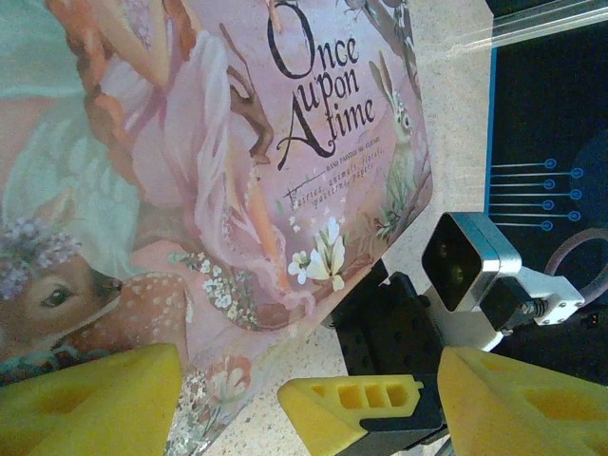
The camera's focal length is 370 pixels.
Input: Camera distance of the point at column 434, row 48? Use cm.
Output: about 45.7 centimeters
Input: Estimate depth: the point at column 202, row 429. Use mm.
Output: about 113 millimeters
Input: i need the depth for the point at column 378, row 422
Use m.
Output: about 0.155 meters
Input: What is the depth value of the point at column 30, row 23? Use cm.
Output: about 7.4 centimeters
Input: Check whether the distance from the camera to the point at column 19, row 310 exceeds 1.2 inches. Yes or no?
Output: yes
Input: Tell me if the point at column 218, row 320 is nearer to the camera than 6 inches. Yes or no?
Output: yes
